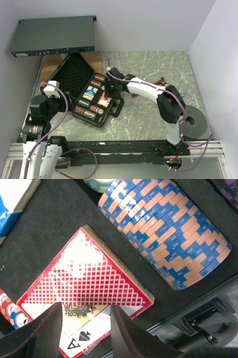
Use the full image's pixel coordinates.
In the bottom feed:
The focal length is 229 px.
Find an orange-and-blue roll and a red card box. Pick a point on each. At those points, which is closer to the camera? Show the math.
Orange-and-blue roll: at (167, 228), depth ≈ 11.3 cm
Red card box: at (88, 278), depth ≈ 15.0 cm
Depths: 11.3 < 15.0
Closer: orange-and-blue roll
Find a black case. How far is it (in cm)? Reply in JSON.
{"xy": [62, 212], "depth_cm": 14.9}
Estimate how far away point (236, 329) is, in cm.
16.8
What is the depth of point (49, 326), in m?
0.109
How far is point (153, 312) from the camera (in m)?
0.150
